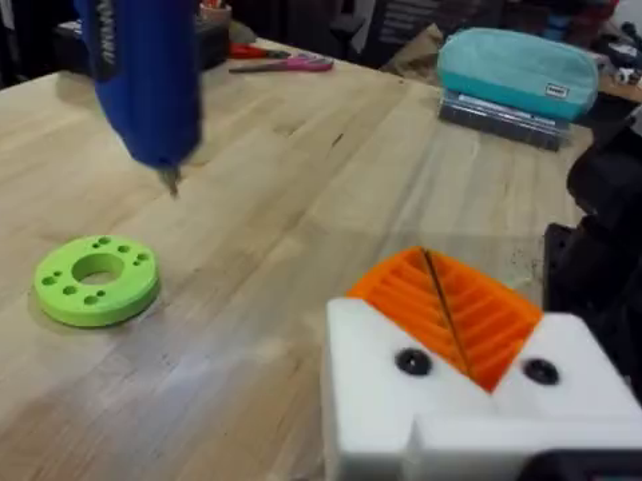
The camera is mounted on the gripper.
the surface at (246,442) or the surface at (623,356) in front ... surface at (246,442)
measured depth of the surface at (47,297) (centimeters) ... 33.8
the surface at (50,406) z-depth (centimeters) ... 29.4
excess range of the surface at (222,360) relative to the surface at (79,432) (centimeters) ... 5.9
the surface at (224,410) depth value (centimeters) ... 31.2
